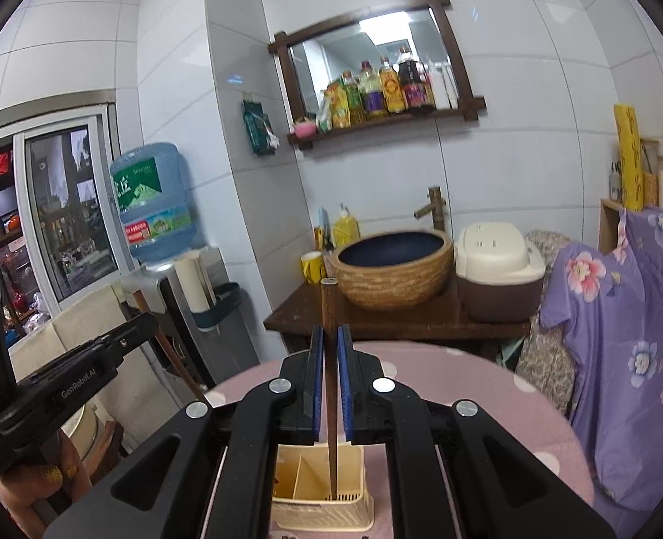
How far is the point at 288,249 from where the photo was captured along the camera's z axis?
101.4 centimetres

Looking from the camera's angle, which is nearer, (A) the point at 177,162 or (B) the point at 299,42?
(A) the point at 177,162

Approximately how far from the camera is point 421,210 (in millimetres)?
846

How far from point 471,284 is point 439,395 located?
25.5 cm

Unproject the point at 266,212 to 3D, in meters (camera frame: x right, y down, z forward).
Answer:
(-0.225, -0.198, 0.902)

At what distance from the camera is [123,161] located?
598 millimetres

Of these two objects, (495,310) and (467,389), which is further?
(495,310)

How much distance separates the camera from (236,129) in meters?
0.75

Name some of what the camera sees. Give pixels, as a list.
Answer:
- dark wooden chopstick (330, 376)

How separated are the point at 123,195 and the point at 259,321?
2.154ft

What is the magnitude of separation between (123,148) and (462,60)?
1344mm

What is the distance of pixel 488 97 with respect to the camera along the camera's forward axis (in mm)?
692

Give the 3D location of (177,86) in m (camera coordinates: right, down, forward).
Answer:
(-0.559, -0.660, 0.691)

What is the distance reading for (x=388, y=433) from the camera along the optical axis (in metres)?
0.06

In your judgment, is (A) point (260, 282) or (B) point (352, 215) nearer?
(A) point (260, 282)

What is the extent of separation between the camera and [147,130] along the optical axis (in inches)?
32.69

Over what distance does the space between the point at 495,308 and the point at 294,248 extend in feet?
2.47

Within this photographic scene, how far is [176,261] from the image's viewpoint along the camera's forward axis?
67.3cm
